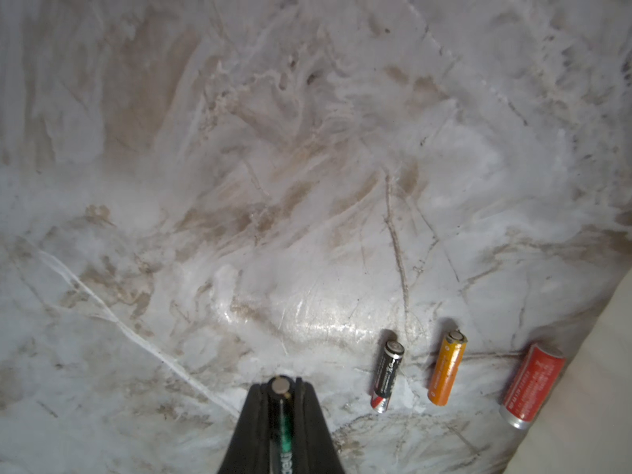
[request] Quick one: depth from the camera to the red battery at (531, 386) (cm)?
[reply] 14
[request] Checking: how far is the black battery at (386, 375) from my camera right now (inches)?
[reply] 6
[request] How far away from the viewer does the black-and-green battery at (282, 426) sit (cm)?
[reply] 8
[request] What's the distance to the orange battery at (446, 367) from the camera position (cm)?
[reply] 15
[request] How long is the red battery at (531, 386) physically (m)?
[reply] 0.05
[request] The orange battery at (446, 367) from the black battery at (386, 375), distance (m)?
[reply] 0.03
